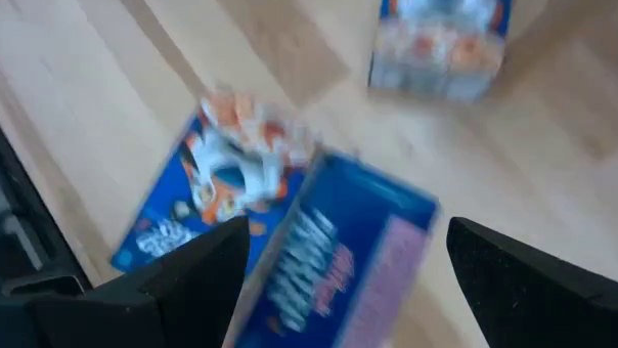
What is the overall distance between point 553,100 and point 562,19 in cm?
6.0

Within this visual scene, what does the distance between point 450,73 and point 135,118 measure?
0.215 meters

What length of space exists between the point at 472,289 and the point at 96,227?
241mm

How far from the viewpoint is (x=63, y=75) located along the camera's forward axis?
254mm

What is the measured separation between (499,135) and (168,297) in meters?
0.225

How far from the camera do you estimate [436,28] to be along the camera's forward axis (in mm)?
187

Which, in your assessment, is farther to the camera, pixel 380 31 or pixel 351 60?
pixel 351 60

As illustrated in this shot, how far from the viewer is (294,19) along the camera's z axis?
0.245 metres

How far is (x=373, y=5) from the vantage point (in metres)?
0.241

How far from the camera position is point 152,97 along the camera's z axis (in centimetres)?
24.4

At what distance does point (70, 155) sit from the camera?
243 millimetres

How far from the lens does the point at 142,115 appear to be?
0.796 feet

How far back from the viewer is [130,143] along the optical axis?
24.0cm

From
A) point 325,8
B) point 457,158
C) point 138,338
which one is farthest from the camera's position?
point 325,8

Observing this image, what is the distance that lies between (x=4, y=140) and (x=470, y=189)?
0.337 metres

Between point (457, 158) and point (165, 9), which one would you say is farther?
point (165, 9)

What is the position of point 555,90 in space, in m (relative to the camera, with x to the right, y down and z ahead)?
(0.167, -0.057, 0.217)

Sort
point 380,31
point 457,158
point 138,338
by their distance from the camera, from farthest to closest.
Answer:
point 457,158
point 380,31
point 138,338

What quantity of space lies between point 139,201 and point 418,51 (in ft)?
0.678

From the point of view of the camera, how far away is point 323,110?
231 mm

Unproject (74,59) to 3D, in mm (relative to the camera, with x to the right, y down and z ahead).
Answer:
(-179, -87, 254)

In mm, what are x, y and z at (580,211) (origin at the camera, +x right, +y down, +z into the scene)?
(175, 24, 206)

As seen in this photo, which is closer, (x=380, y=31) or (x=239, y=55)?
(x=380, y=31)
